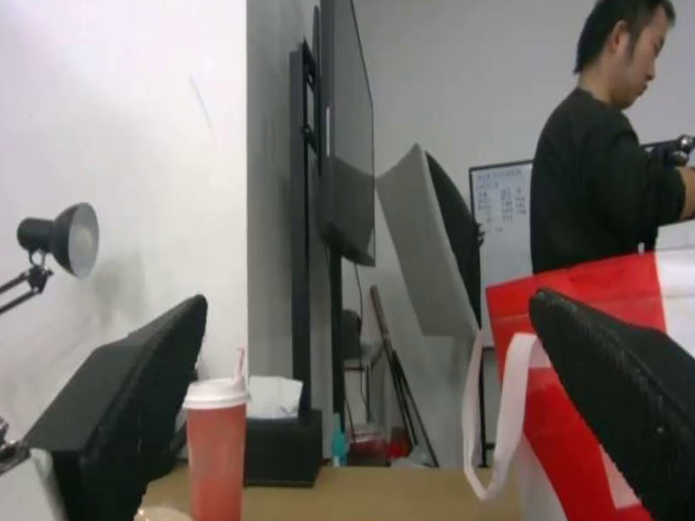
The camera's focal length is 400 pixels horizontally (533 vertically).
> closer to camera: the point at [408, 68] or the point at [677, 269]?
The point at [677, 269]
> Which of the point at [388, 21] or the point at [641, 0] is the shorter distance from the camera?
The point at [641, 0]
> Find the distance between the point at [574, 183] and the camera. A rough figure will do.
115 cm
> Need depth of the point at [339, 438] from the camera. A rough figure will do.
119 cm
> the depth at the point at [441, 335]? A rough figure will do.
214 cm
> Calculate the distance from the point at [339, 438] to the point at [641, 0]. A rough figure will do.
133 cm
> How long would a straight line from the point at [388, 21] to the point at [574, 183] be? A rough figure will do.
264 cm
